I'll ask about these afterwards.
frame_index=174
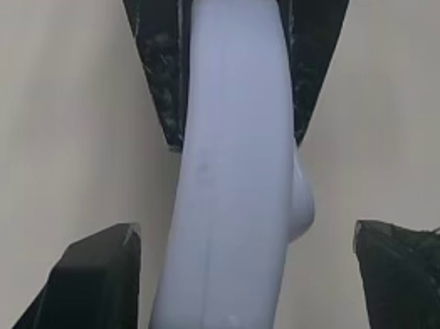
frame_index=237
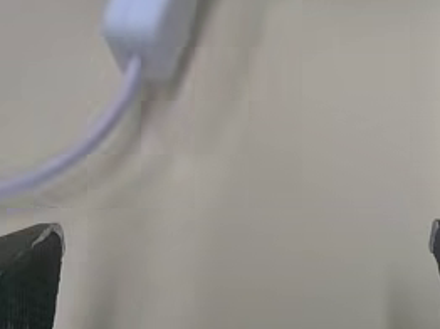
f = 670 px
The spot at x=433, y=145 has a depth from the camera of 0.150 m.
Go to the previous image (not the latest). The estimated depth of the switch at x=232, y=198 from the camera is 0.076 m.
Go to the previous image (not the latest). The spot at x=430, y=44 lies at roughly 0.198 m from the camera.
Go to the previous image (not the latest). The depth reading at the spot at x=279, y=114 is 0.084 m.
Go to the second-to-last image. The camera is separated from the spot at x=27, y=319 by 0.077 m.
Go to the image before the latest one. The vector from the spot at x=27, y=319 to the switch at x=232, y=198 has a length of 0.028 m.
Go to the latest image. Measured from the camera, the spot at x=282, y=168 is 0.156 m away.
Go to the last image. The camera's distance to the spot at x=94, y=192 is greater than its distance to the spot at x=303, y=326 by 0.027 m.
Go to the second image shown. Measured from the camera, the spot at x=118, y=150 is 0.169 m away.
